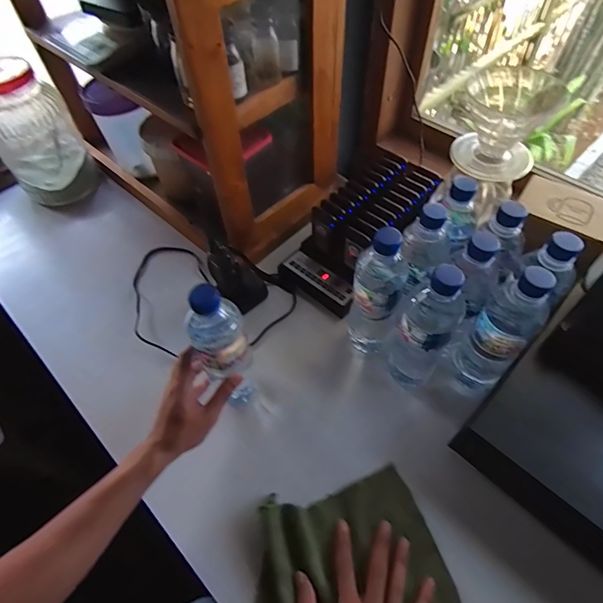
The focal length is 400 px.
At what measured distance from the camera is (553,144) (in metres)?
2.119

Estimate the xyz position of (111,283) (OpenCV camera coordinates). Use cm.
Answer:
(-37.0, -3.5, 78.1)

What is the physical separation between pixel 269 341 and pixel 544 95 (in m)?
0.488

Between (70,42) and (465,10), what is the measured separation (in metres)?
2.045

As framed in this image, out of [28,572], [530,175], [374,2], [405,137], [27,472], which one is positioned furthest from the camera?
[27,472]

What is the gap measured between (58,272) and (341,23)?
65.4 cm

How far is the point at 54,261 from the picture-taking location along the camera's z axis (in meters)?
0.772

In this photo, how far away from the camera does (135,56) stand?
1.931ft

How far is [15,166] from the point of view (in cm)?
77.4

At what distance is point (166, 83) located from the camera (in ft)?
2.116

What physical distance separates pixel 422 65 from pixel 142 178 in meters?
0.579

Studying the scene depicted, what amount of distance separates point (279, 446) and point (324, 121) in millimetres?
510

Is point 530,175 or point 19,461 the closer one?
point 530,175

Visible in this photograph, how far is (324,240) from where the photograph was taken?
66.9 cm

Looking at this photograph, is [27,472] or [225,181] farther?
[27,472]

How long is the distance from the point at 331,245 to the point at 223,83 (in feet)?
0.934

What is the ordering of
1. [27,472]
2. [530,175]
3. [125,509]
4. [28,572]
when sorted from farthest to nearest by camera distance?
[27,472], [530,175], [125,509], [28,572]

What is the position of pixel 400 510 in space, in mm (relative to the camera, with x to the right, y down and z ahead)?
(120, 254, 488)

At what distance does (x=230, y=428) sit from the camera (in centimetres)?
53.4

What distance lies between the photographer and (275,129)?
64.1 centimetres

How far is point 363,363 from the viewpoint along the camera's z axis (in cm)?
60.1

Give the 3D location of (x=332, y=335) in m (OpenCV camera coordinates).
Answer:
(0.050, 0.054, 0.632)

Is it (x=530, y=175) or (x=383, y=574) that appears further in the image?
(x=530, y=175)
